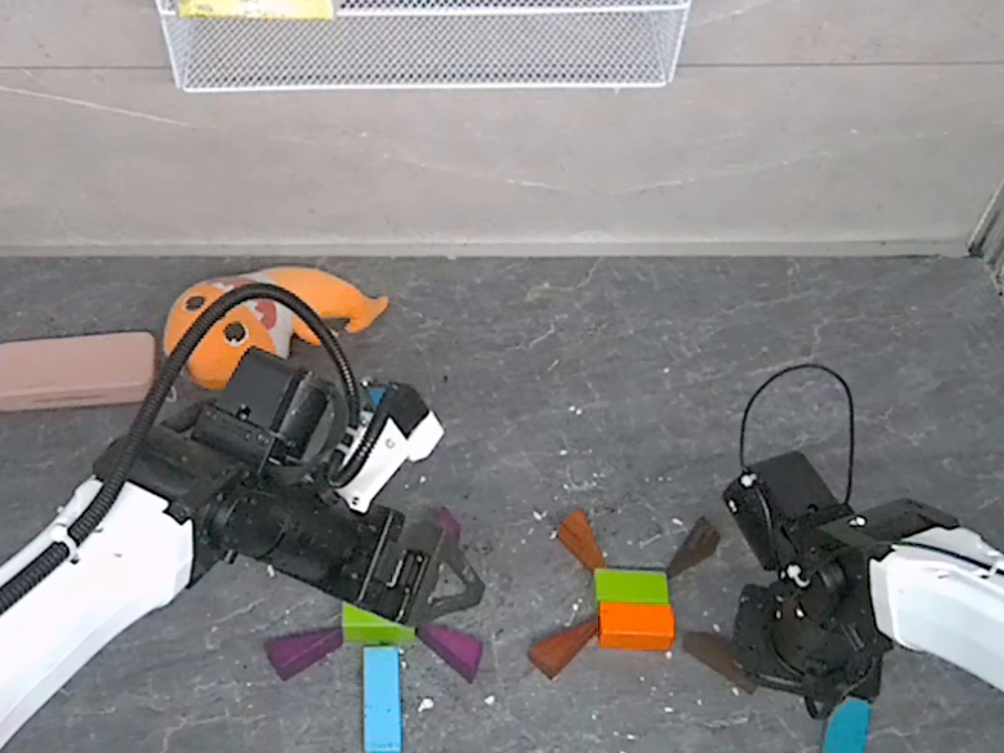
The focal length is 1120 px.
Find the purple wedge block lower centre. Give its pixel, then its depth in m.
(465, 653), 0.920 m
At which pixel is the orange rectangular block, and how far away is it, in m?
(623, 626), 0.917 m
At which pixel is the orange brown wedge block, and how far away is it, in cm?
(574, 532), 98.8 cm
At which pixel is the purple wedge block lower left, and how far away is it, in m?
(289, 652), 0.919 m
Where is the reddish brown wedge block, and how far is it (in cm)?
(552, 652), 91.2 cm
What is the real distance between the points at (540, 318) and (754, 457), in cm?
25.8
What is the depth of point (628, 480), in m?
1.05
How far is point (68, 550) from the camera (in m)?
0.53
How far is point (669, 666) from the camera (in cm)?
93.2
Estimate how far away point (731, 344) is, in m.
1.15
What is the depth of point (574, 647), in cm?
93.1
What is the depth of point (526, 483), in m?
1.05
